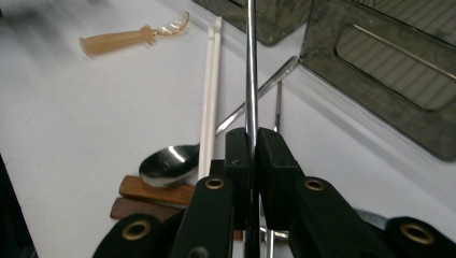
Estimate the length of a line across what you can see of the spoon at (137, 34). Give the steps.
Actual span ≈ 12.5 cm
Endpoints: (82, 49), (188, 22)
Span in the image = √((188 - 82)² + (49 - 22)²) = 109 px
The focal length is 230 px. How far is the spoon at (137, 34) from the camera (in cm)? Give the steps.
Depth = focal length · actual span / span in the image = 230 · 12.5 / 109 = 26.4 cm
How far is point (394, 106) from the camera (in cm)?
17.6
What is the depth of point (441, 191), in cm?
16.3
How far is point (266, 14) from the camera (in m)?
0.223
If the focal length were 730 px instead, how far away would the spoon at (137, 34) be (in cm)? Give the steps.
Depth = focal length · actual span / span in the image = 730 · 12.5 / 109 = 83.7 cm
